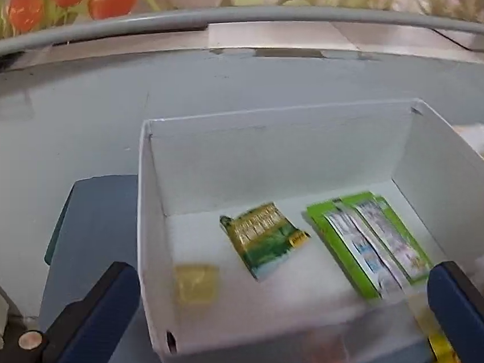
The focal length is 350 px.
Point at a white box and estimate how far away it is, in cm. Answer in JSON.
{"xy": [278, 330], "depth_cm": 15.3}
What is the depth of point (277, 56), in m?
0.428
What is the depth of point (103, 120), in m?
0.421
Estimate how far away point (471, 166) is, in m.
0.298
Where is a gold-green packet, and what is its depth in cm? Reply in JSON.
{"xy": [262, 235], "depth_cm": 32.6}
